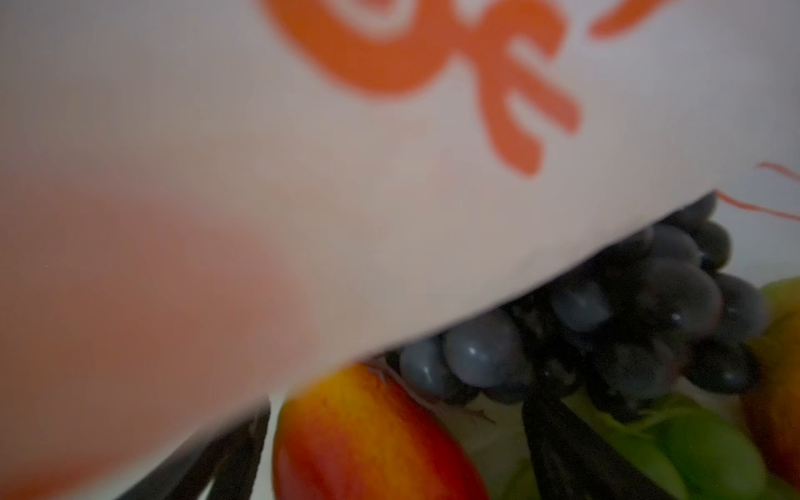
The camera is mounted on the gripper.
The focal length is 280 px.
Question: Relative to the gripper, how far over to the left or right is the red-yellow mango-shaped fruit near (368, 446) in centimetres?
Answer: left 0.8

